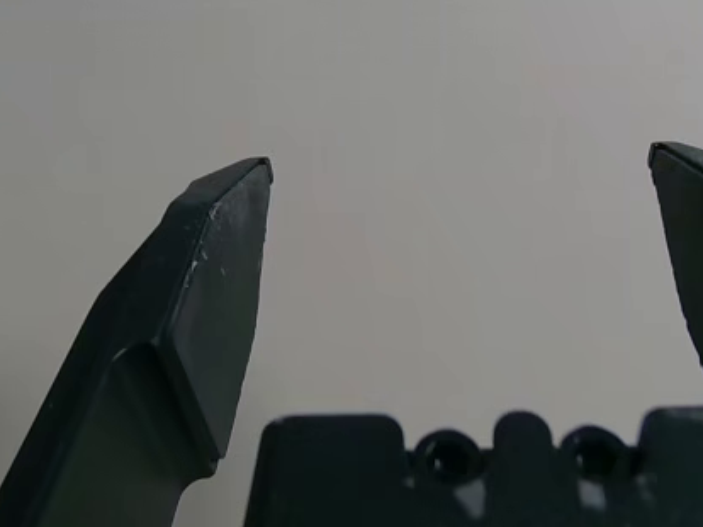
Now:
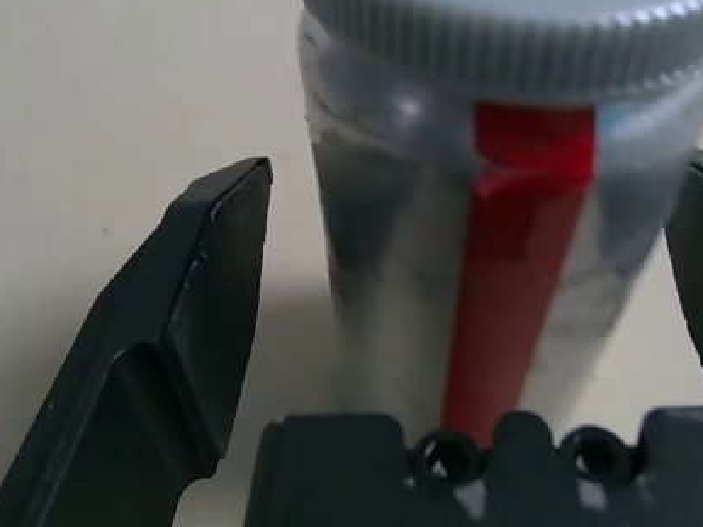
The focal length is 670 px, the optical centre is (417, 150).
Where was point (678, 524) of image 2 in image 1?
on the gripper
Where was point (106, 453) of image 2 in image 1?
on the gripper
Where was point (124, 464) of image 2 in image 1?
on the gripper
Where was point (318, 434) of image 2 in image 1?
on the gripper
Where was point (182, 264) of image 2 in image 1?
on the gripper
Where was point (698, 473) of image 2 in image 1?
on the gripper
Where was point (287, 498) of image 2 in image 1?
on the gripper
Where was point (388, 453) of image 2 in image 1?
on the gripper
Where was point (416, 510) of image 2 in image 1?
on the gripper
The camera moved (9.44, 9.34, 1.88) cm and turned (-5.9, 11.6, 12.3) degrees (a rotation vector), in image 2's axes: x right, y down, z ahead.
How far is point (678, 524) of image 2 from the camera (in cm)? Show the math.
Match in image 1: it moves with the camera, so can't triangulate
Estimated depth ≈ 5.3 cm
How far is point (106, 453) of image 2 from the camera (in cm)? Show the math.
Match in image 1: it moves with the camera, so can't triangulate
Estimated depth ≈ 7.0 cm
